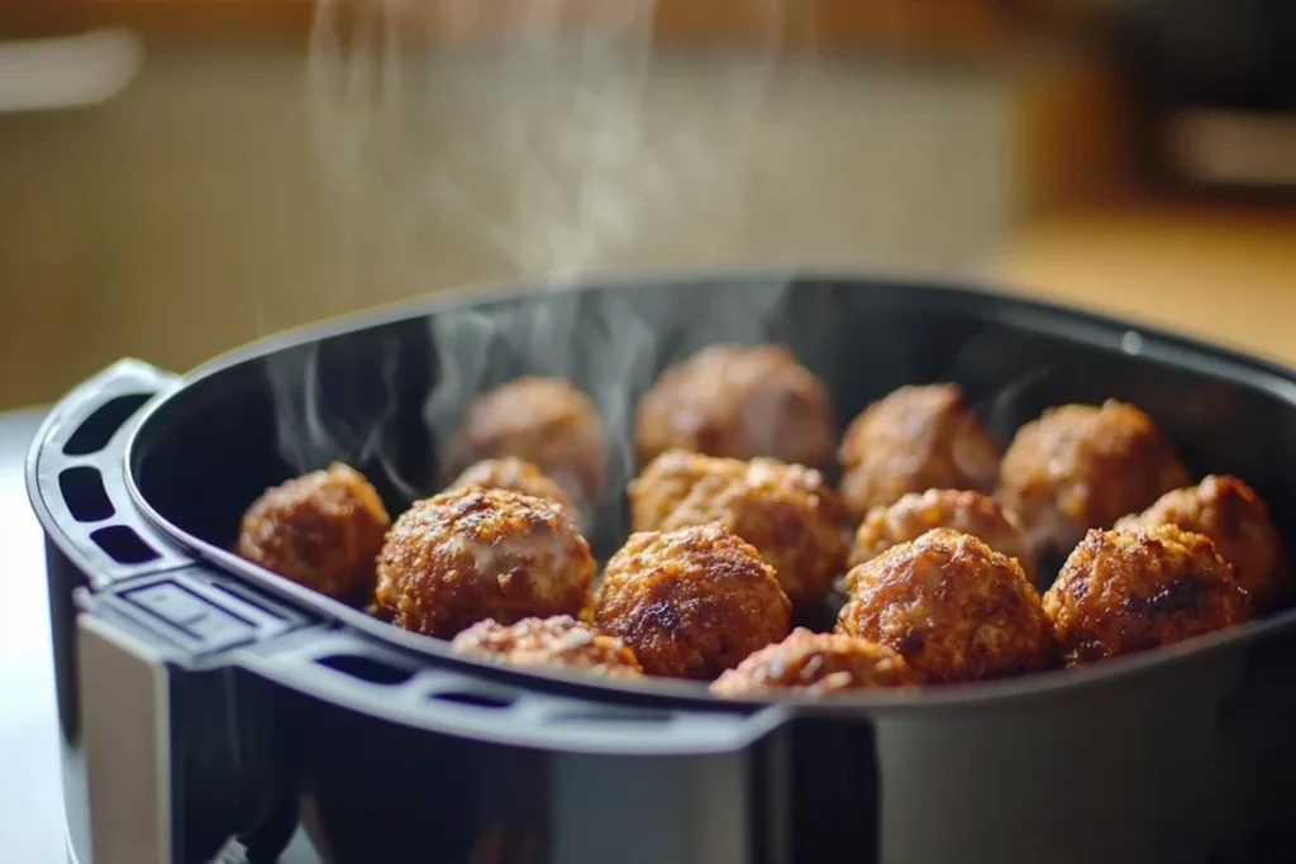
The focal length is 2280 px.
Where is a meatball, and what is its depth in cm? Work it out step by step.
Pixel: (949, 609)
Edges: (851, 581), (1049, 638)
Size in pixels = √((1049 − 851)² + (638 − 581)²) = 206 px
Real size ≈ 3.9 cm
Distance from the camera = focal length × real size / size in pixels = 2280 × 3.9 / 206 = 43.2 cm
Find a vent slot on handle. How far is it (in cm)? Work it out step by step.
Pixel: (104, 424)
Edges: (65, 454), (149, 392)
Size in pixels = √((149 − 65)² + (454 − 392)²) = 104 px
Real size ≈ 2.1 cm
Distance from the camera = focal length × real size / size in pixels = 2280 × 2.1 / 104 = 46.0 cm
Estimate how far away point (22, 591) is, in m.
0.523
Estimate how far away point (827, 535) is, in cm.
49.3
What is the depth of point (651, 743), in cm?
33.7
